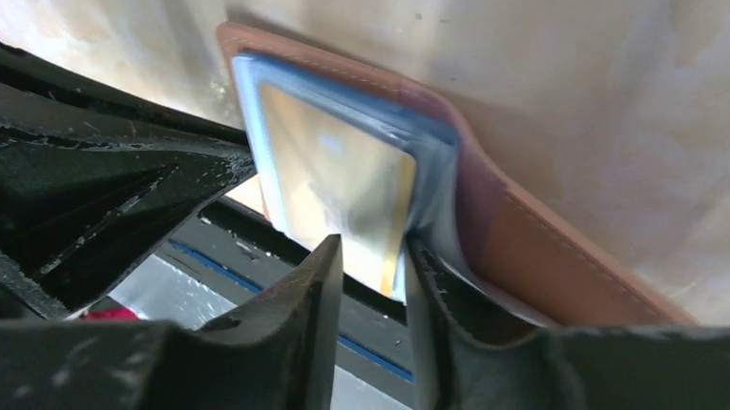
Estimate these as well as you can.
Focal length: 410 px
**Question:** How far do the arm's fingertips sit from the yellow credit card?
**Answer:** 0.9 inches

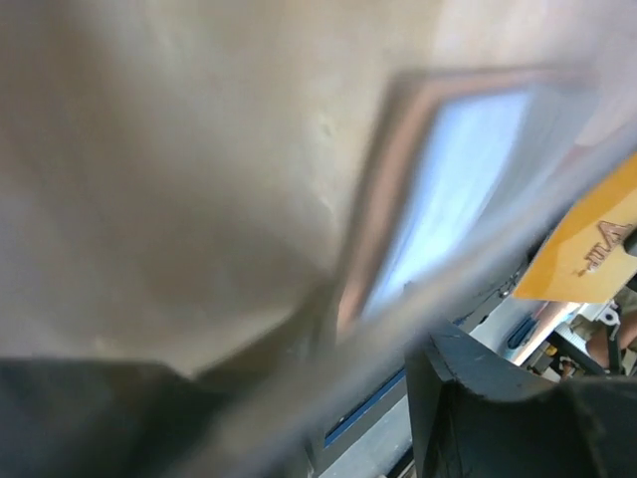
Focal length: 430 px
**Question:** How far do the arm's fingertips sit from the yellow credit card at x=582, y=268?
**Answer:** 4.2 inches

